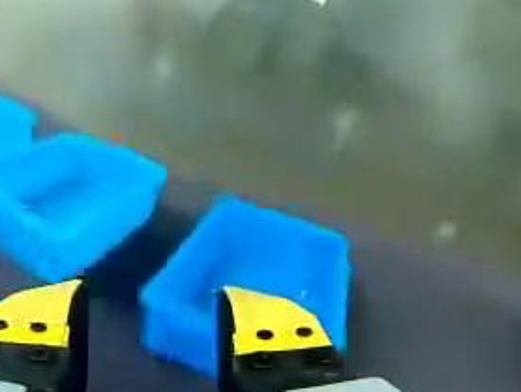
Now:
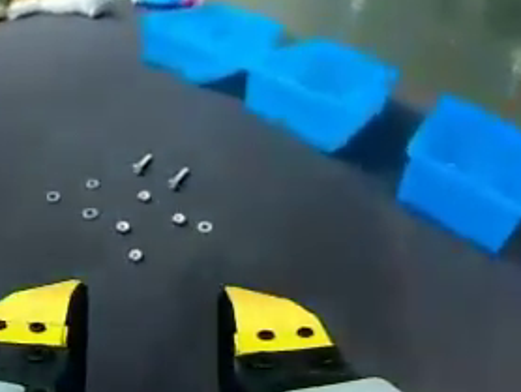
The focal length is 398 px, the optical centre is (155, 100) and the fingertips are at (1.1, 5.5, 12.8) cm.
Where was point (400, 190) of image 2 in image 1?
[144, 336]
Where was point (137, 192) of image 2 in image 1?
out of view
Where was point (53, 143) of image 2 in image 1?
out of view
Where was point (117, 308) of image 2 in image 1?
out of view
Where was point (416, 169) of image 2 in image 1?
[162, 317]
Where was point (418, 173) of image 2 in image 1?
[165, 320]
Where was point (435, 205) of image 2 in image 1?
[184, 352]
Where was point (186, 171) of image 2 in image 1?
out of view
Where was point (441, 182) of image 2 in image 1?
[190, 332]
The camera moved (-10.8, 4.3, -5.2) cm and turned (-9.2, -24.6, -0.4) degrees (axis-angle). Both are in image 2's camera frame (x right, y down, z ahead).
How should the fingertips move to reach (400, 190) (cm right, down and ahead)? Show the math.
Match in image 1: (144, 336)
Lens distortion: too large to triangulate
Estimated depth ≈ 27.5 cm
Right of the camera ≈ 20.0 cm
Down from the camera ≈ 7.4 cm
From the fingertips = (right, down, depth) − fingertips = (20.0, 7.4, 27.5) − (1.1, 5.5, 12.8) = (18.9, 1.9, 14.7) cm
Would the fingertips close on that exact spot? no
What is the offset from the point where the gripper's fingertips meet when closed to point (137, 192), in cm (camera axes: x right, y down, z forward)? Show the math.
Match in image 1: out of view, so can't triangulate
Estimated depth ≈ 28.4 cm
Right of the camera = (x − centre x) × depth / focal length = (137 − 155) × 28.4 / 398 = -1.3 cm
Down from the camera = (y − centre y) × depth / focal length = (192 − 100) × 28.4 / 398 = 6.6 cm
From the fingertips = (right, down, depth) − fingertips = (-1.3, 6.6, 28.4) − (1.1, 5.5, 12.8) = (-2.4, 1.1, 15.6) cm
Would the fingertips close on that exact spot? no
